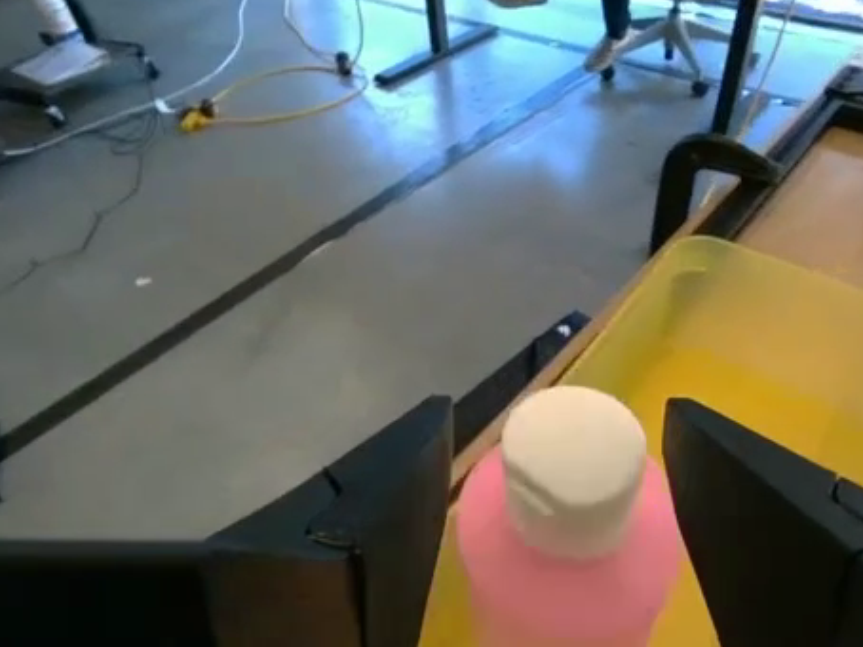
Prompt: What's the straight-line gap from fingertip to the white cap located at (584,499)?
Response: Roughly 1.4 cm.

